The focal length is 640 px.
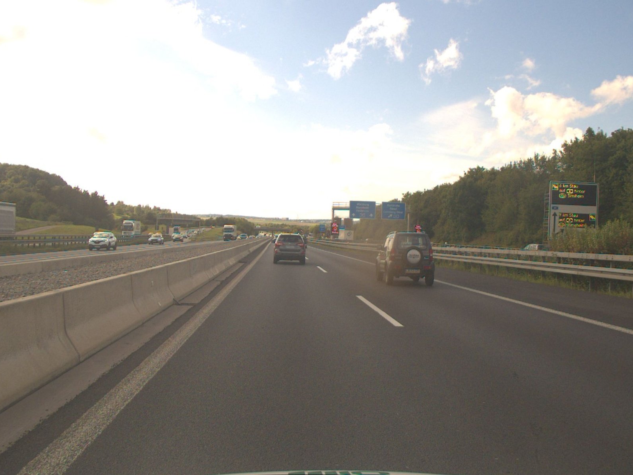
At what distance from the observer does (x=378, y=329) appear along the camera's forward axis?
10.7 m

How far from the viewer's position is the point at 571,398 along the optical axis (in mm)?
6331

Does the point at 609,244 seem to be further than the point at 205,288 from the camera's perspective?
Yes

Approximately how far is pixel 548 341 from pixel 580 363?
5.20 ft

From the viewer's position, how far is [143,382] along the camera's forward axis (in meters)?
6.80

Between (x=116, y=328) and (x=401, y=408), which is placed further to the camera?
(x=116, y=328)

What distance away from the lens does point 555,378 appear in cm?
724

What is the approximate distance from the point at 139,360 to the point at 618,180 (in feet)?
221

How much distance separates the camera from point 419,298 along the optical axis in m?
17.0

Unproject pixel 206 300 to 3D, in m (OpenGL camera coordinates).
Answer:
(-2.69, -1.47, -15.63)

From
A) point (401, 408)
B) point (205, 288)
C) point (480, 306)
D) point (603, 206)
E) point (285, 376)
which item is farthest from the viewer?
point (603, 206)

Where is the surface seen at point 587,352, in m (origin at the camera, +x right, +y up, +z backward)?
(3.76, -1.51, -8.93)

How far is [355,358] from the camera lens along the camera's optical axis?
8281mm

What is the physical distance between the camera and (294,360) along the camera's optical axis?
815 centimetres

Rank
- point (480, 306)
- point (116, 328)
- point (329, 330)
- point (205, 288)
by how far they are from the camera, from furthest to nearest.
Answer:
point (205, 288)
point (480, 306)
point (329, 330)
point (116, 328)

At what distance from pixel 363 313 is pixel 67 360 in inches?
277

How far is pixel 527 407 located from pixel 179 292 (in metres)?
10.7

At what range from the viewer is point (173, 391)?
6.41 m

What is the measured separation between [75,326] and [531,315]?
9234mm

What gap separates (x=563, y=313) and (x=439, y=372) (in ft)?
23.8

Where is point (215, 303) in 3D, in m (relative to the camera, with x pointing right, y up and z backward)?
(-2.35, -1.45, -14.84)

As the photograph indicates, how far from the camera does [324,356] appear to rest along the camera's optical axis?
8.41m
